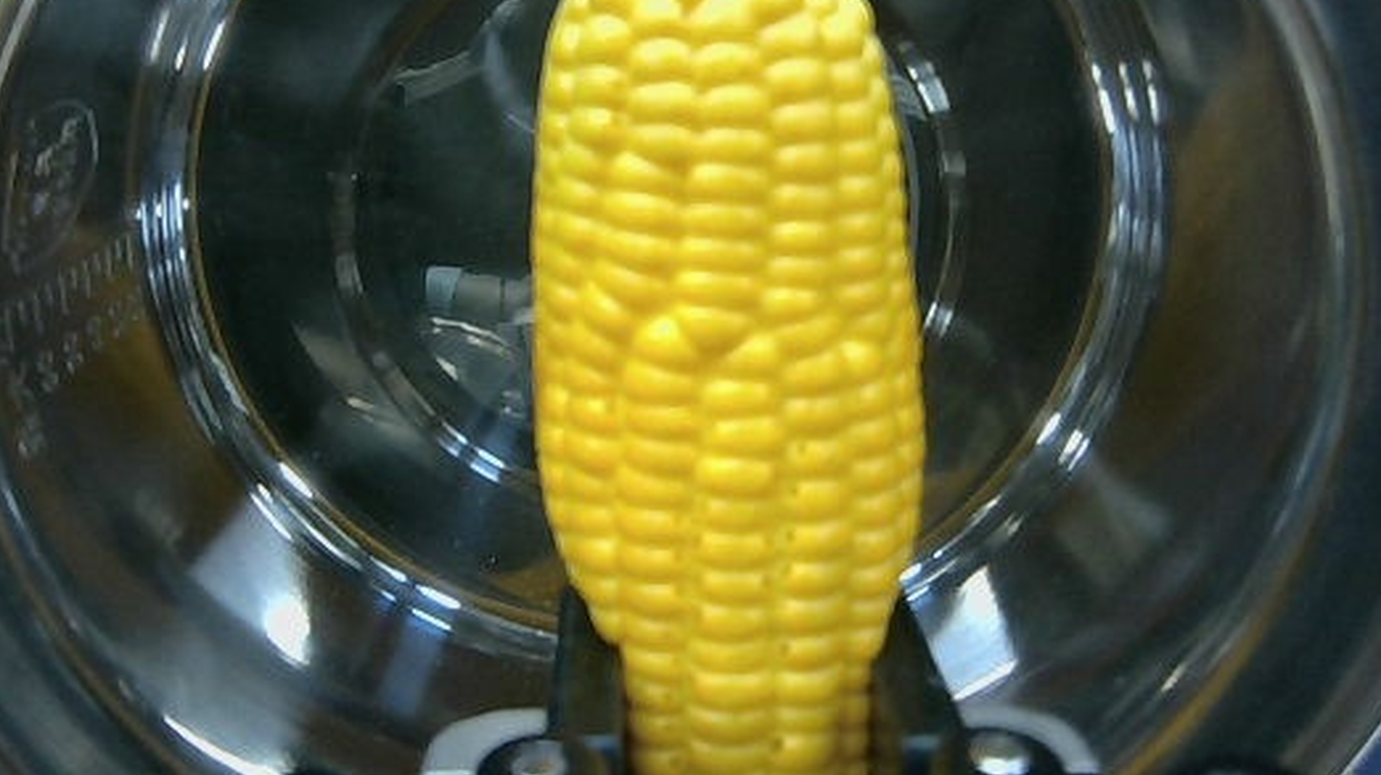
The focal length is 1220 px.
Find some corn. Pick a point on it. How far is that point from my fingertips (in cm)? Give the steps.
Where the fingertips would meet: at (728, 658), depth ~ 16.0 cm
Corn: at (723, 292), depth ~ 12.4 cm
Forward = object depth - fingertip depth = 12.4 - 16.0 = -3.6 cm
Right of the fingertips ~ -0.3 cm
Down from the fingertips ~ -5.0 cm
Straight-line distance = sqrt(forward**2 + right**2 + down**2) = sqrt((-3.6)**2 + (-0.3)**2 + (-5.0)**2) = 6.2 cm
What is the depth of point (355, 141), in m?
0.25
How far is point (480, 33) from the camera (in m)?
0.25
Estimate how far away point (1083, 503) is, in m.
0.23
